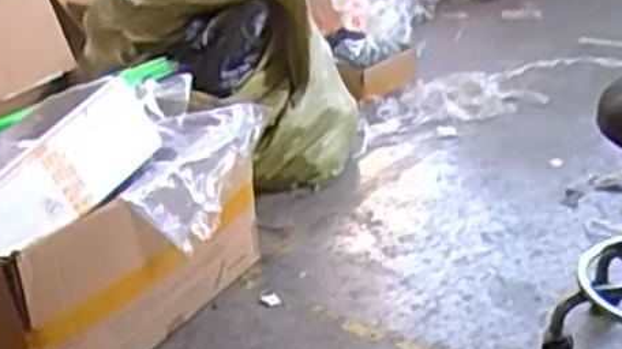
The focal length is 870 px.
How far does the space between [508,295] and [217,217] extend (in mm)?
615

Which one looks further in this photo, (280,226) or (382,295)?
(280,226)

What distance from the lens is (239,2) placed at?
81.13 inches

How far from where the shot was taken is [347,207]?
2.048m

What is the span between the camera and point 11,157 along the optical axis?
1370 millimetres

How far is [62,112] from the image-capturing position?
1.473 m

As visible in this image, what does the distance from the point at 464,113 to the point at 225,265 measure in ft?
3.459

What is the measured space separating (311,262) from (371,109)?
2.580 ft

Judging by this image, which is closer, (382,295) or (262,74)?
(382,295)

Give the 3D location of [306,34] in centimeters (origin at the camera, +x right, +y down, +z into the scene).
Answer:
(-1.3, -32.4, 207.2)

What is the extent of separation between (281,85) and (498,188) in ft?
1.916

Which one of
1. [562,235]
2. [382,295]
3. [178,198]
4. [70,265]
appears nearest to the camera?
[70,265]

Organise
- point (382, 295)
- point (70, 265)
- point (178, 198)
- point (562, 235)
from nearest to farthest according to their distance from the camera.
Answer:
point (70, 265)
point (178, 198)
point (382, 295)
point (562, 235)

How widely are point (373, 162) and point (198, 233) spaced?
32.10 inches

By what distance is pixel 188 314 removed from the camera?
1.688 meters

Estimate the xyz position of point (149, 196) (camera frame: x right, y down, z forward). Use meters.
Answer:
(-0.279, 0.039, 1.495)

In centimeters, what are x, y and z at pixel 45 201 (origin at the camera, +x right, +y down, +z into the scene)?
(-41.7, 4.2, 135.7)

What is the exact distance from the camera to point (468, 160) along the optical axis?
2282mm

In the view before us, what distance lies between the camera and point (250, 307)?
5.700 feet

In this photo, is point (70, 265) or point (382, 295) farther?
point (382, 295)

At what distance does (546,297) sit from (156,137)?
84.2 centimetres

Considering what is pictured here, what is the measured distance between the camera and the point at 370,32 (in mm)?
2709

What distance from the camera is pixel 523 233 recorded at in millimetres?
1959
